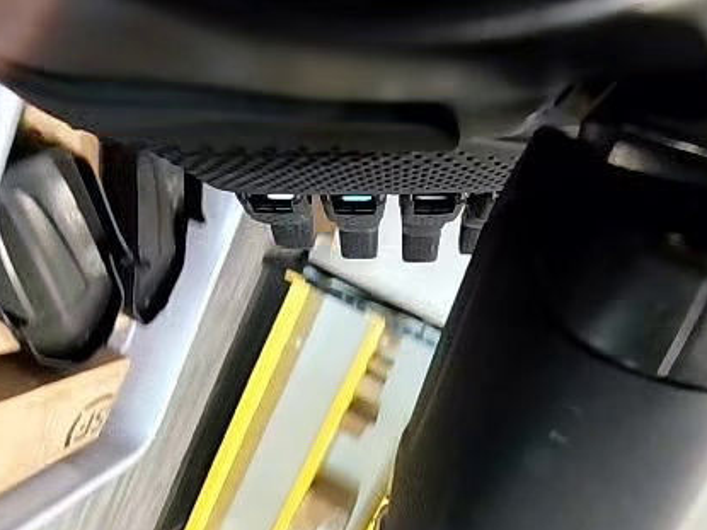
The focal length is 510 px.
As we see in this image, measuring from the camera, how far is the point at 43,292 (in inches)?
23.19

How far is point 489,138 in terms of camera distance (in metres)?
0.064

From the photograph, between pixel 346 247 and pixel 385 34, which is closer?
pixel 385 34

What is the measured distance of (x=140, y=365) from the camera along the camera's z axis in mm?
808

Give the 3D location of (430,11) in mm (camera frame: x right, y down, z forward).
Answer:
(7, -22, 46)

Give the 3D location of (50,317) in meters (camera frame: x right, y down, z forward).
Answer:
(-0.343, 0.061, 0.613)

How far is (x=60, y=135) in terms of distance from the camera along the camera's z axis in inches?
21.32

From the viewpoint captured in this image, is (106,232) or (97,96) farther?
(106,232)

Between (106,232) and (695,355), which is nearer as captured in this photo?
(695,355)

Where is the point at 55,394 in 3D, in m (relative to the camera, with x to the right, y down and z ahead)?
(-0.354, 0.156, 0.638)

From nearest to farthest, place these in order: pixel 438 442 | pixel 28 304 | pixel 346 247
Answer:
pixel 438 442 < pixel 346 247 < pixel 28 304

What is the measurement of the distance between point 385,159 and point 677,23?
0.156ft

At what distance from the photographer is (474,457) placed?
65 millimetres

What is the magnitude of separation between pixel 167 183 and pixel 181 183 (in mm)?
28

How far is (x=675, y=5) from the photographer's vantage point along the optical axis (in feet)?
0.135

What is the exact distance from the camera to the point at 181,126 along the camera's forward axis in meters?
0.063

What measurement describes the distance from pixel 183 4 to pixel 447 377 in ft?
0.171

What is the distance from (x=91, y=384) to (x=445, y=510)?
2.392 feet

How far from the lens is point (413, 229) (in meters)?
0.146

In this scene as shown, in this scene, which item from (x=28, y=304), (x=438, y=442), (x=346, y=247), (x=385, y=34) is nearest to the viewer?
(x=385, y=34)

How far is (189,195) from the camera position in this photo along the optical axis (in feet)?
2.421

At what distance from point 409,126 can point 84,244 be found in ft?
2.118
